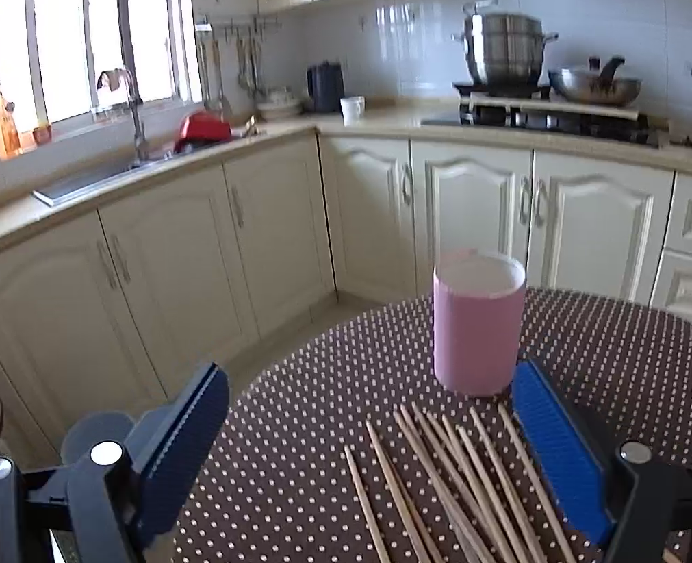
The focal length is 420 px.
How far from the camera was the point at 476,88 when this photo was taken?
1.227 metres

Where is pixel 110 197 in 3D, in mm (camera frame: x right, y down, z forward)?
(-624, -210, 972)

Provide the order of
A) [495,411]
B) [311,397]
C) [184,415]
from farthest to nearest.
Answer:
1. [311,397]
2. [495,411]
3. [184,415]

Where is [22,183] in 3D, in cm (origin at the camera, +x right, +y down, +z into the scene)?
(-118.0, -32.8, 116.3)

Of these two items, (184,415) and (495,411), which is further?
(495,411)

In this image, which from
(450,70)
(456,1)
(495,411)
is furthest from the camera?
(450,70)

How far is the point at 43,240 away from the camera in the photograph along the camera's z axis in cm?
84.9

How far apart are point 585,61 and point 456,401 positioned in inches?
59.16

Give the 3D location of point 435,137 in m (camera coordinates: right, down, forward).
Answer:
(0.272, -0.439, 1.215)

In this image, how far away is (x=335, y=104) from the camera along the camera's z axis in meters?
1.776

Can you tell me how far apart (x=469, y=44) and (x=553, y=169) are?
0.542 m

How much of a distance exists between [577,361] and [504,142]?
871 mm

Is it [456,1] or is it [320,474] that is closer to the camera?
[320,474]

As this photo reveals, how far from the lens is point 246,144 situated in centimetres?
128.3

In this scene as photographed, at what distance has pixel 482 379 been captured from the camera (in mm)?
354

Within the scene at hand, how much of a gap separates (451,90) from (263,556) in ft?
6.034

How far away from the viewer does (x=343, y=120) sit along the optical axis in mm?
1548

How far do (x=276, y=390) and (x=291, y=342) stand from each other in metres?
1.231

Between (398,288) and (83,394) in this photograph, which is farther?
(398,288)

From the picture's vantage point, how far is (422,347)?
1.434 ft

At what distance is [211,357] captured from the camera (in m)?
1.379

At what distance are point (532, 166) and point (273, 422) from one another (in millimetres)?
1008

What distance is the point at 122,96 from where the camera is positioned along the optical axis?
1304mm
